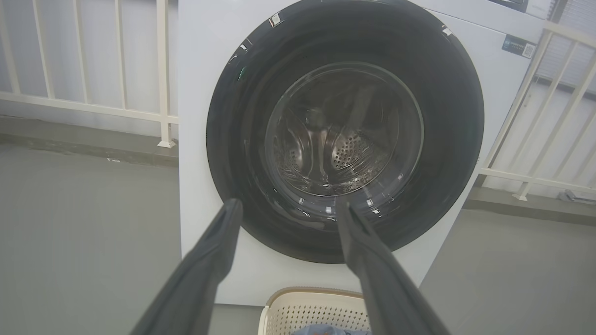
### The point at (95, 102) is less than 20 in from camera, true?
No.

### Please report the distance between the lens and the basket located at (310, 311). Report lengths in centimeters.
55.3 cm.

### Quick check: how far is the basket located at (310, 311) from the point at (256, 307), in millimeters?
155 mm.

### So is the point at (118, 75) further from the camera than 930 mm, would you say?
Yes.

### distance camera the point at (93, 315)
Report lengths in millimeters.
518 mm.

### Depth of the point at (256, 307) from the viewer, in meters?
0.616 m.

